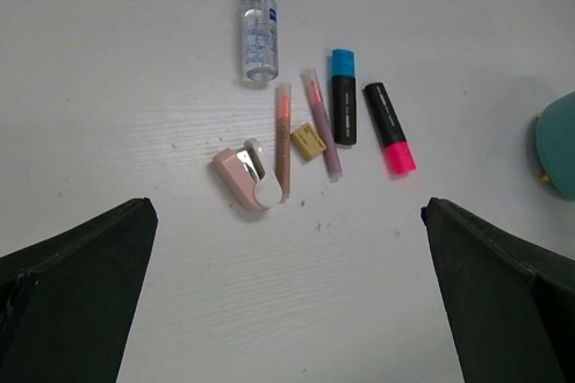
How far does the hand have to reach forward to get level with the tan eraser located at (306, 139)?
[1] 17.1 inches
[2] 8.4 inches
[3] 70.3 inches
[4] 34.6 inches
2
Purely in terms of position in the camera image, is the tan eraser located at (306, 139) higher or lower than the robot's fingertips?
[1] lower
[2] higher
2
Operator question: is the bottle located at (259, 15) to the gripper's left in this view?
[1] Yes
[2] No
1
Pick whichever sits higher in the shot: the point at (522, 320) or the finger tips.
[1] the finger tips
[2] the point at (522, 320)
1
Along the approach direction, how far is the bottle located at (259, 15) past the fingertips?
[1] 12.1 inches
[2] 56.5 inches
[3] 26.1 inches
1
